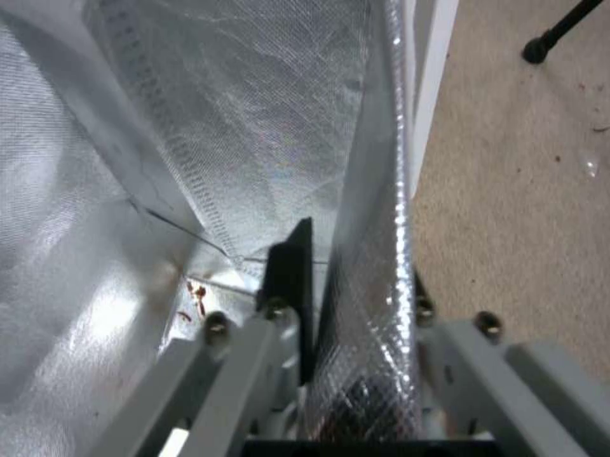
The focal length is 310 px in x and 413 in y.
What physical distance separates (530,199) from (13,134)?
0.487 m

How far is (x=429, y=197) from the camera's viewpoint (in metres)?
0.389

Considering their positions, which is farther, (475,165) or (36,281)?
(475,165)

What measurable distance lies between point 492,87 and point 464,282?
0.243 m

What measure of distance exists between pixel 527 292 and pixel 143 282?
40.8cm

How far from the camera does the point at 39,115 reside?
7.33 inches

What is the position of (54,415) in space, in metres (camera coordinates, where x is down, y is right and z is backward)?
(0.111, -0.199, -0.239)

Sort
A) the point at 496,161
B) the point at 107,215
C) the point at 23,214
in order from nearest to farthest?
the point at 23,214 → the point at 107,215 → the point at 496,161

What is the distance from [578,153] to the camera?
392 mm

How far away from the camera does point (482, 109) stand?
433mm

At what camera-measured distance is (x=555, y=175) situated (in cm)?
38.4

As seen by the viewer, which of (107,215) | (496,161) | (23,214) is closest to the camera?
(23,214)

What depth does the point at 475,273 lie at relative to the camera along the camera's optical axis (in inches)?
13.63

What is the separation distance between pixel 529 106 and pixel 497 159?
3.64 inches

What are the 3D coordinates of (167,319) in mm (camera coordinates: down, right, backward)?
(76, -156, -341)

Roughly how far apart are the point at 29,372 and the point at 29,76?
0.161 metres

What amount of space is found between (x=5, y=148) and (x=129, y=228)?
10.8cm

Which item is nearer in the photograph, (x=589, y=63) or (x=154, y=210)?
(x=154, y=210)

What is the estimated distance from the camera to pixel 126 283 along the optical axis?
0.297m

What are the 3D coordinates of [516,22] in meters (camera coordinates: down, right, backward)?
(-0.250, 0.339, -0.496)

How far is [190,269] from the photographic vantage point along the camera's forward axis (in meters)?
0.342

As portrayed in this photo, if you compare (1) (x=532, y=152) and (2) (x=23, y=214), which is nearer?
(2) (x=23, y=214)

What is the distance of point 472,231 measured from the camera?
0.366 m
